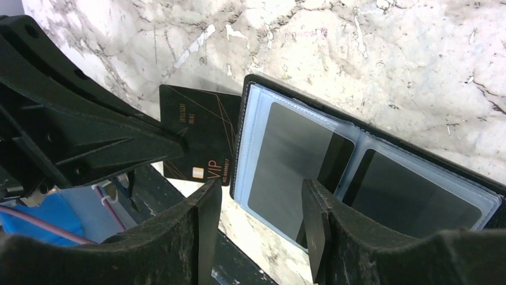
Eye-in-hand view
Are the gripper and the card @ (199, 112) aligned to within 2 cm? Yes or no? no
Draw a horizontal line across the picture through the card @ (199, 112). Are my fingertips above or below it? below
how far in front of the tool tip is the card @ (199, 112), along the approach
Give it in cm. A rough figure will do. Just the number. 6
